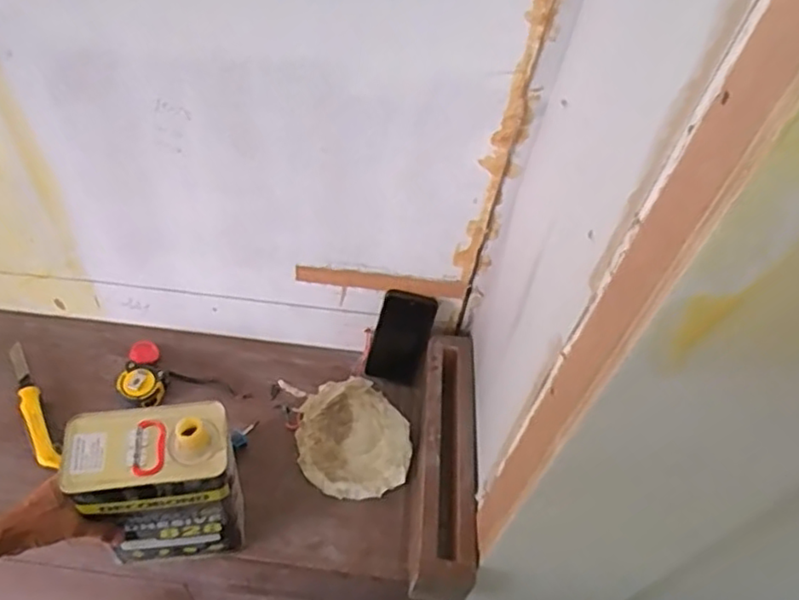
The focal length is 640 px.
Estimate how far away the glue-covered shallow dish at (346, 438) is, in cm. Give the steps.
Edge pixels: (355, 376), (355, 500)
Real size ≈ 18.0 cm
Size in the image = 500 − 376 = 124 px
Distance = focal length × real size / size in the image = 640 × 18.0 / 124 = 92.9 cm
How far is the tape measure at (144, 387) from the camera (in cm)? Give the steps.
Edge pixels: (115, 384), (166, 384)
Real size ≈ 7.9 cm
Size in the image = 166 − 115 = 51 px
Distance = focal length × real size / size in the image = 640 × 7.9 / 51 = 99.1 cm
